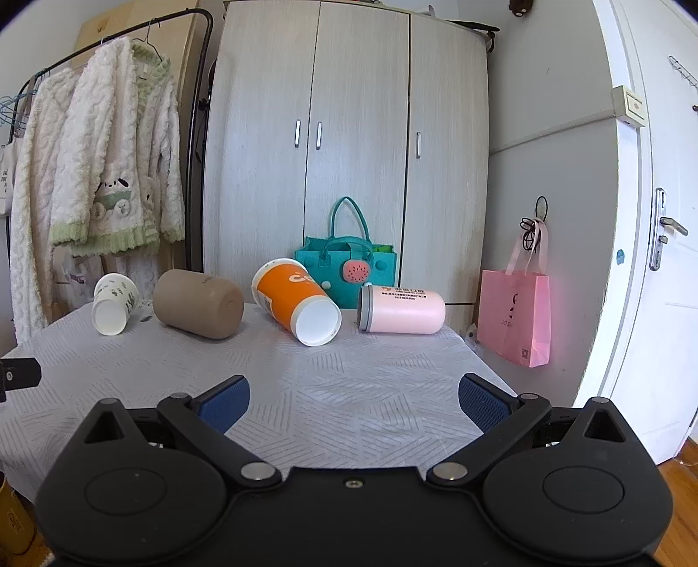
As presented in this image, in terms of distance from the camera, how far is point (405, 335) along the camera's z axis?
1.451ft

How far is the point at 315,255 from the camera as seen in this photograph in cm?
92.0

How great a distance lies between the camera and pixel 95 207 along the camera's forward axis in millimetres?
616

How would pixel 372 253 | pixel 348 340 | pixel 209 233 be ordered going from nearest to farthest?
pixel 348 340 → pixel 372 253 → pixel 209 233

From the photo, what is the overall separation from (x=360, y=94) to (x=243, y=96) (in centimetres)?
41.5

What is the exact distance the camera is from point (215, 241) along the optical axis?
104.2 centimetres

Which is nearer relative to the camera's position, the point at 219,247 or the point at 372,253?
the point at 372,253

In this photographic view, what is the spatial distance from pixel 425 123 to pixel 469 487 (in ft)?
4.10

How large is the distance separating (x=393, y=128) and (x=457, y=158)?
275 millimetres

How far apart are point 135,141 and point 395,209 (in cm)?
89.7

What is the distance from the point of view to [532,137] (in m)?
0.88

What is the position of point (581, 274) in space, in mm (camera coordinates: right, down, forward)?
(600, -79, 700)

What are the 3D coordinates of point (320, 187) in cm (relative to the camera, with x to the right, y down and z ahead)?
(-11.2, -40.0, 106.0)

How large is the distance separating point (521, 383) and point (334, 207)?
0.87 meters

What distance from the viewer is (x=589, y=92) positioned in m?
0.56

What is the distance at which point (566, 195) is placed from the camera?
29.41 inches

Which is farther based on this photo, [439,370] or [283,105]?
[283,105]

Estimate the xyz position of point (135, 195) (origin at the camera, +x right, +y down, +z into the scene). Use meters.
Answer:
(-0.585, -0.294, 0.696)

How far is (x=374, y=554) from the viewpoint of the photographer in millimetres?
37

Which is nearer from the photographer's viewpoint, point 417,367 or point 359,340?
point 417,367

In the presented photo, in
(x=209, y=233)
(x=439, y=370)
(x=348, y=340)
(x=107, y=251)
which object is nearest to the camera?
(x=439, y=370)

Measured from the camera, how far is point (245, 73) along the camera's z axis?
2.895 feet

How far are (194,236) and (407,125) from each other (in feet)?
2.92
